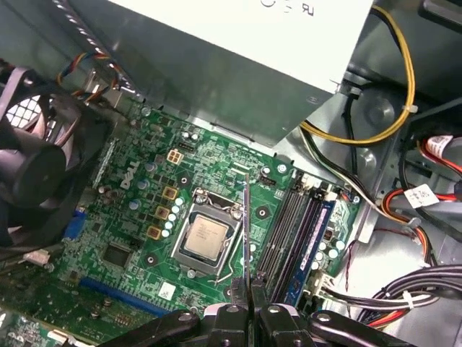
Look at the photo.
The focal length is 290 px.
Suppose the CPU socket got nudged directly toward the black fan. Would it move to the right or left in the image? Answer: left
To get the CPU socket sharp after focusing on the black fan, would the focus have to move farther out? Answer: yes
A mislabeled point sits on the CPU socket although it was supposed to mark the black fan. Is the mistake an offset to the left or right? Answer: right
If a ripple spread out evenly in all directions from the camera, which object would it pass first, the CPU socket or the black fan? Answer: the black fan
